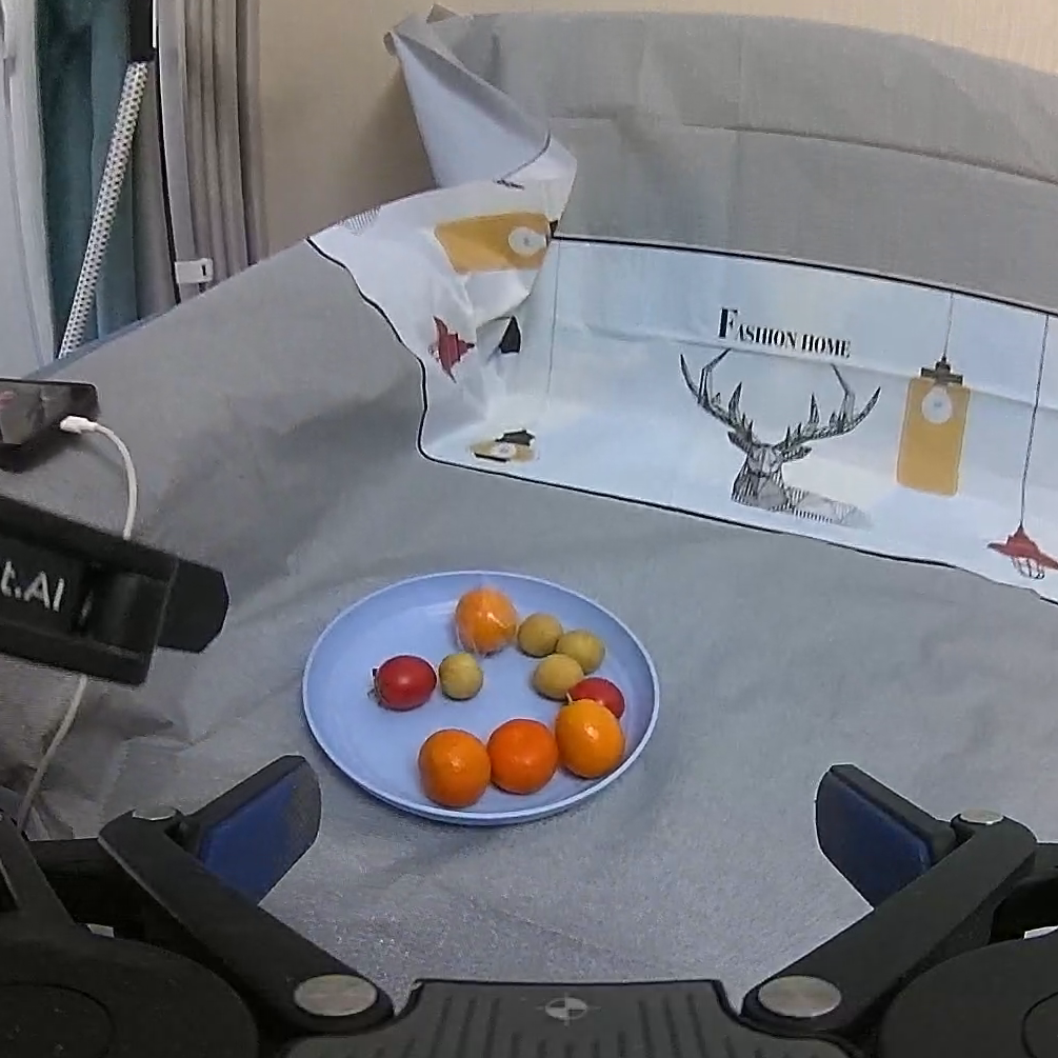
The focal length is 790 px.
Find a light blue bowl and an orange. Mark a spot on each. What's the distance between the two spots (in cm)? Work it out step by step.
Light blue bowl: at (368, 741), depth ~ 40.6 cm
Orange: at (521, 751), depth ~ 38.2 cm
Difference in the image plane ~ 8.4 cm
Depth difference = 40.6 - 38.2 = 2.4 cm
Total distance = sqrt(difference in the image plane**2 + depth difference**2) = sqrt(8.4**2 + 2.4**2) = 8.7 cm
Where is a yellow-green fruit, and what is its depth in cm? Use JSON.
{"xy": [556, 675], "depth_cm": 44.0}
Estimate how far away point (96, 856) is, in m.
0.076
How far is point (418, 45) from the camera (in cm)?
67.7
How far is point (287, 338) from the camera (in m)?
0.517
